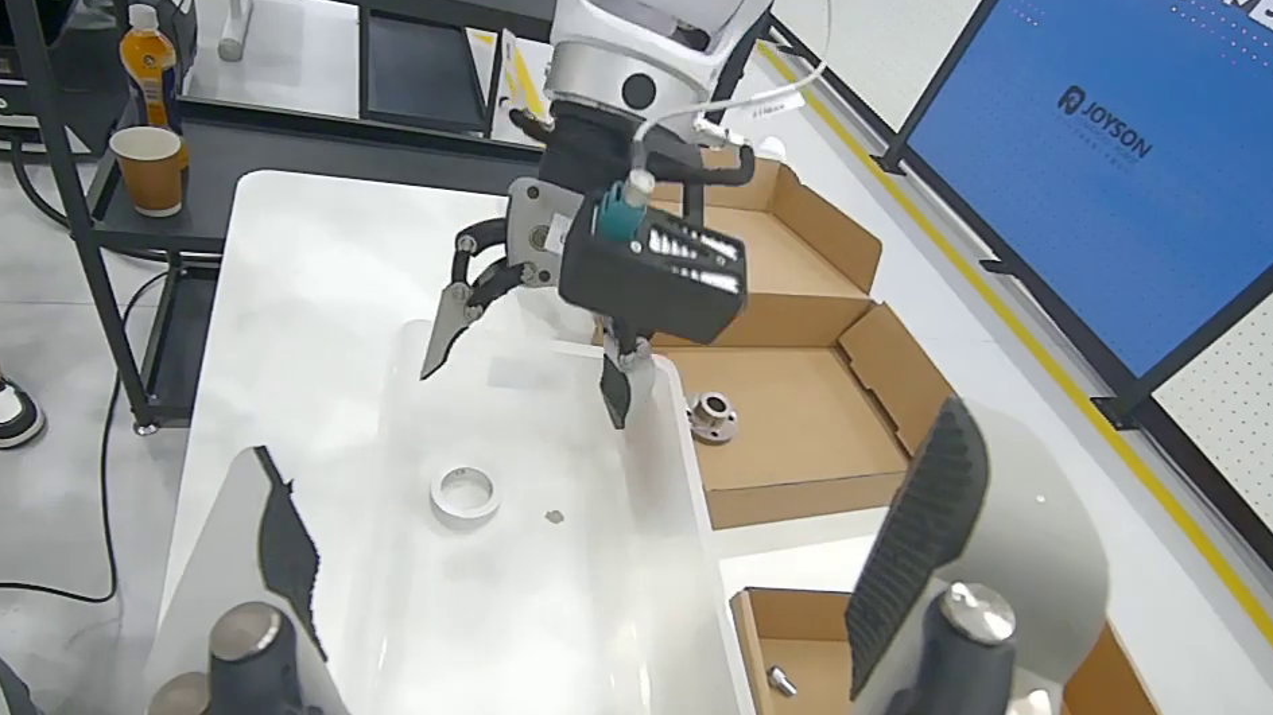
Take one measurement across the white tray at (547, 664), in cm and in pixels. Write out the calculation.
Physical size ≈ 22.1 cm
Opposite edges: (366, 555), (729, 614)
Size in the image = sqrt((729 - 366)^2 + (614 - 555)^2) = 368 px
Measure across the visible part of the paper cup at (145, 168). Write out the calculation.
Physical size ≈ 10.8 cm
Opposite edges: (144, 126), (148, 215)
Size in the image = sqrt((148 - 144)^2 + (215 - 126)^2) = 89 px
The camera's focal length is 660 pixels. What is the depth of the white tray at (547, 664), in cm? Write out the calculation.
Depth = focal length * physical size / size in the image = 660 * 22.1 / 368 = 39.6 cm
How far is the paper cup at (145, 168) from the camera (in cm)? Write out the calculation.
Depth = focal length * physical size / size in the image = 660 * 10.8 / 89 = 80.1 cm
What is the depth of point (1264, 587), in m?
1.462
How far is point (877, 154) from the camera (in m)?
2.612
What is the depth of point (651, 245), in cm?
22.7
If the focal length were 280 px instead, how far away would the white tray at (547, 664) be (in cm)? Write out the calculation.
Depth = focal length * physical size / size in the image = 280 * 22.1 / 368 = 16.8 cm
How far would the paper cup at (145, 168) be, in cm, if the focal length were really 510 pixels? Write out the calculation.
Depth = focal length * physical size / size in the image = 510 * 10.8 / 89 = 61.9 cm
